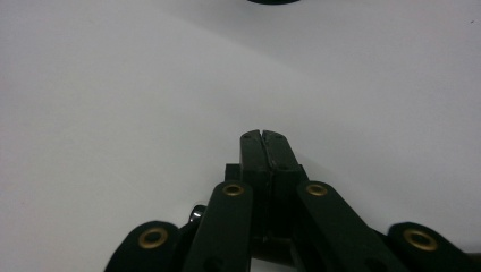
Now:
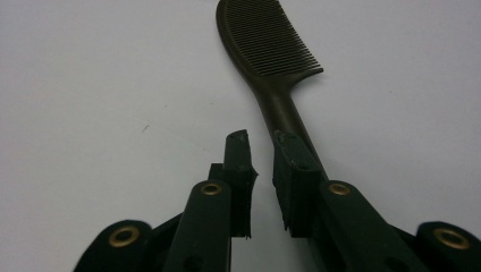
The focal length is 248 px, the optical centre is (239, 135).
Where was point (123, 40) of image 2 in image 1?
[187, 109]
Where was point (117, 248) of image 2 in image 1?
on the gripper
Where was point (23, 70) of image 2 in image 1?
[61, 135]
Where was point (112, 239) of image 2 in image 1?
on the gripper
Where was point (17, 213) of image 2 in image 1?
out of view
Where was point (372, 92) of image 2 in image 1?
out of view
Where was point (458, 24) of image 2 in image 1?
out of view
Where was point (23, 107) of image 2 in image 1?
[59, 192]
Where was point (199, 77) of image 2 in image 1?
hidden
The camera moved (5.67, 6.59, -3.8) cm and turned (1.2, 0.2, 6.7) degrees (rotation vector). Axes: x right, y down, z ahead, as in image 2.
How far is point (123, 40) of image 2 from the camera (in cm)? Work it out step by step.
Same point in image 1: (187, 109)
Lens distortion: small
Corrected for the turn = (187, 109) rotated by (-1.2, -0.2, -6.7) degrees = (184, 120)
Shift in y = 120 − 40 = 80 px
Pixels from centre = 120 − 135 = -15 px
Depth = (focal length × move down − pixels from centre × move ahead) / shift = (248 × 6.59 − (-15) × (-3.8)) / 80 = (1634.32 − 57) / 80 = 1577.32 / 80 = 19.7 cm
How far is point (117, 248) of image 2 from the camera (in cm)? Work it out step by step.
Same point in image 1: it moves with the camera, so can't triangulate
Depth by eye ≈ 5.4 cm
